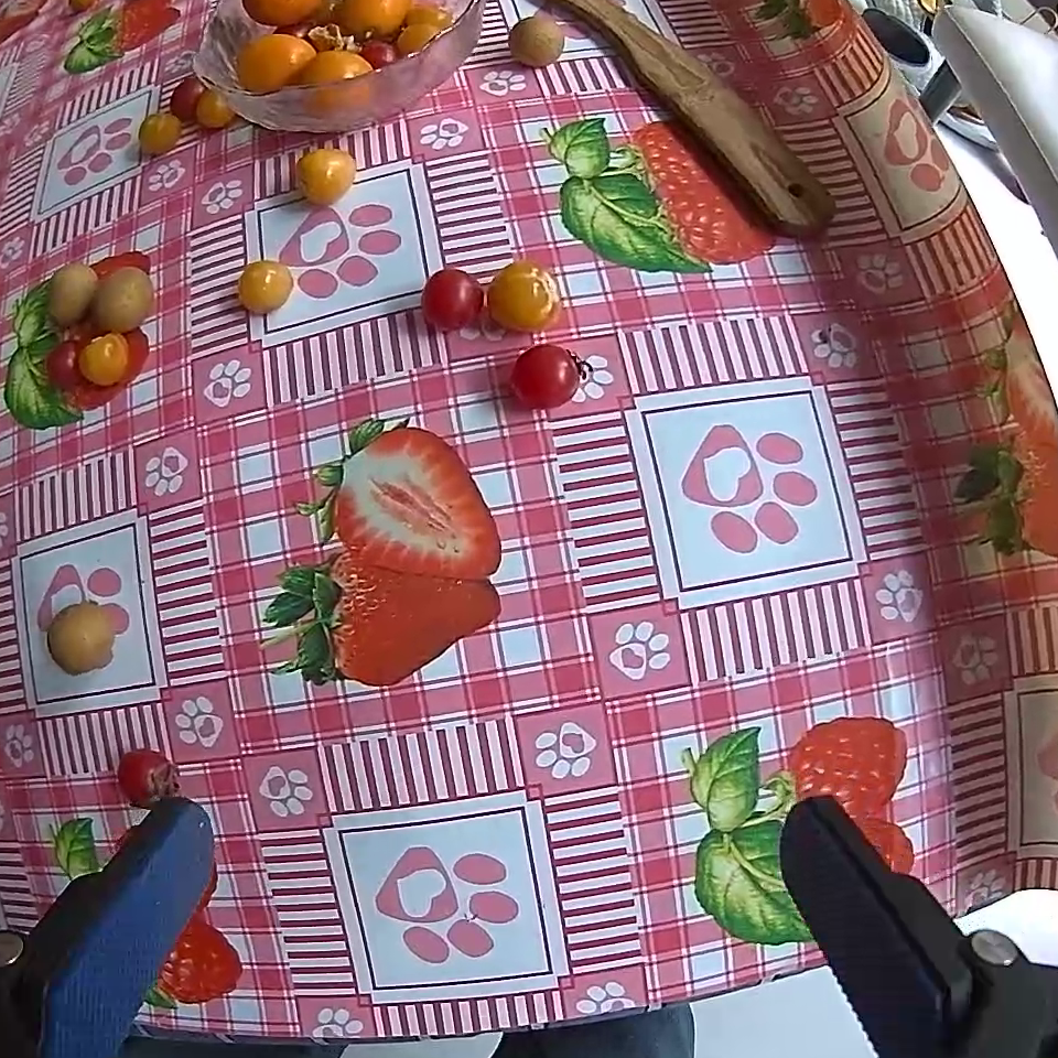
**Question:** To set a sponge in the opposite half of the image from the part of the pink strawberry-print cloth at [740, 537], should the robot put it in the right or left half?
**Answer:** left

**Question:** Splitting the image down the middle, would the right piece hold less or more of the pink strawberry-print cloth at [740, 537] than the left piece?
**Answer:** more

